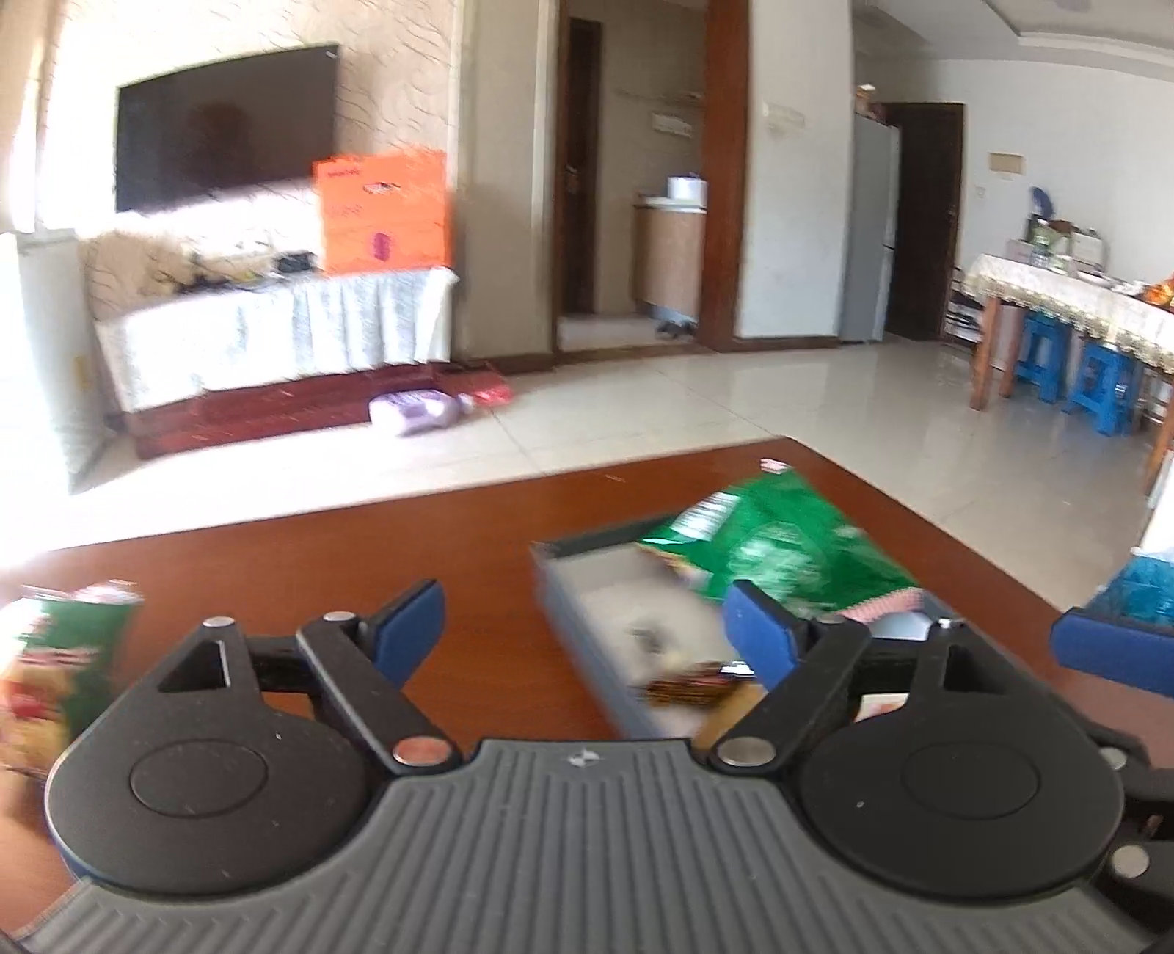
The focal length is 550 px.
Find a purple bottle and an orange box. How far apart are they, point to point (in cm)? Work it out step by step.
Purple bottle: pixel (405, 412), depth: about 166.6 cm
Orange box: pixel (385, 207), depth: about 148.8 cm
Offset across the image: about 63.3 cm
Depth offset = 166.6 - 148.8 = 17.8 cm
Distance = sqrt(offset across the image^2 + depth offset^2) = sqrt(63.3^2 + 17.8^2) = 65.8 cm
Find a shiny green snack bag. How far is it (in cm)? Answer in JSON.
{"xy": [768, 531], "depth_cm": 26.4}
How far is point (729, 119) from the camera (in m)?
2.33
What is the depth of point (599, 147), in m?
3.28
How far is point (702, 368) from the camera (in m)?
2.52
